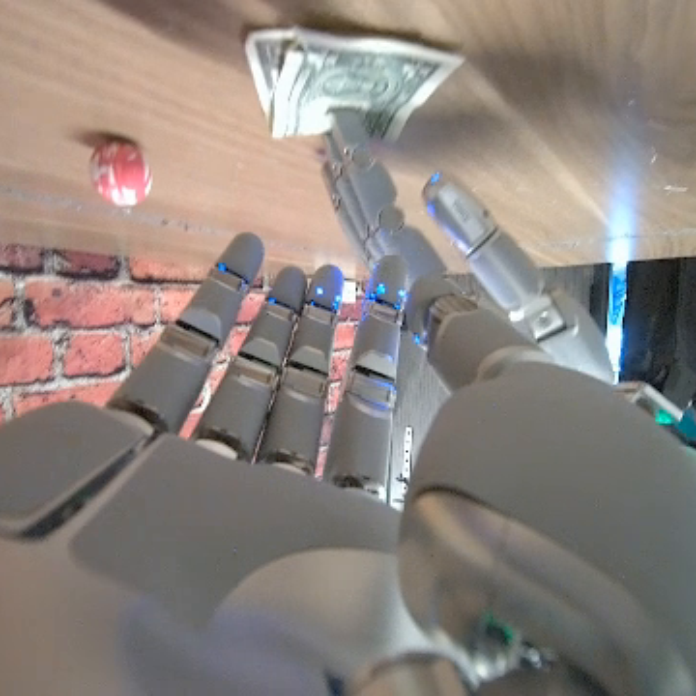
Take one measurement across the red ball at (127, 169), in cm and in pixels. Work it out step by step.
Actual size ~ 2.9 cm
Edge pixels: (98, 184), (144, 161)
Apparent size = sqrt((144 - 98)**2 + (184 - 161)**2) = 51 px
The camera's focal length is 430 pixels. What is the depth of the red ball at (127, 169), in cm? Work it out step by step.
Distance from the camera = focal length * actual size / apparent size = 430 * 2.9 / 51 = 24.5 cm
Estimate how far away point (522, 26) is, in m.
0.153
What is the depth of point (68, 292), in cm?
61.7
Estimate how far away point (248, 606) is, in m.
0.055
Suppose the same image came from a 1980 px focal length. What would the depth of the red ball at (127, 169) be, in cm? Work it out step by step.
Distance from the camera = focal length * actual size / apparent size = 1980 * 2.9 / 51 = 112.6 cm
